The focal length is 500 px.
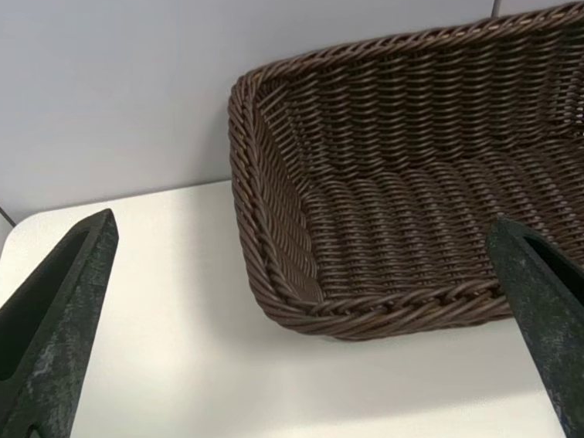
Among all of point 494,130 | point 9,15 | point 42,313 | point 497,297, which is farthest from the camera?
point 494,130

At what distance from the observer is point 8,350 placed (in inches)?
2.96

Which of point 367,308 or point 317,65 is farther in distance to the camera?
point 317,65

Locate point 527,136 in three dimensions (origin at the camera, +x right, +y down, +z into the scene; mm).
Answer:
(177, -62, 392)

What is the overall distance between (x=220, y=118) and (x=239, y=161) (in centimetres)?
10.2

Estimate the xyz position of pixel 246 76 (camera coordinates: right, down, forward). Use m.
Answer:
(-0.031, -0.094, 0.334)

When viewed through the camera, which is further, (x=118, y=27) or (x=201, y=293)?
(x=201, y=293)

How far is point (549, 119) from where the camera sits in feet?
1.273

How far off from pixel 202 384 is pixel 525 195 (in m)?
0.260

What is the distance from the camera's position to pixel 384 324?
0.223 metres

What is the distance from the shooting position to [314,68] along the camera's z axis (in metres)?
0.336

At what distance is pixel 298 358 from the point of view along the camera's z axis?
32.0 cm

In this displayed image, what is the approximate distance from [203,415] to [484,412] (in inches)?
6.55

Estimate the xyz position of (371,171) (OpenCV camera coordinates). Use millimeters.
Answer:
(61, -37, 395)

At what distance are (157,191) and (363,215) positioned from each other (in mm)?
181

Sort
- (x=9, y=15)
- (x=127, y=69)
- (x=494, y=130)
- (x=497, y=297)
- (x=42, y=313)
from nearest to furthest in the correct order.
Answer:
(x=42, y=313) → (x=497, y=297) → (x=9, y=15) → (x=127, y=69) → (x=494, y=130)

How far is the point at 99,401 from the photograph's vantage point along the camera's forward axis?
1.036 feet

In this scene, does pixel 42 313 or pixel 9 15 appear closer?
pixel 42 313

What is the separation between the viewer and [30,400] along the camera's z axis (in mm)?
68

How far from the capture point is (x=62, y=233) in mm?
412

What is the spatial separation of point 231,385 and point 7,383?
0.260 metres

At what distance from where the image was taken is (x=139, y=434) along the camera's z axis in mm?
300

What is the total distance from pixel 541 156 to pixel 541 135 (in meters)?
0.018
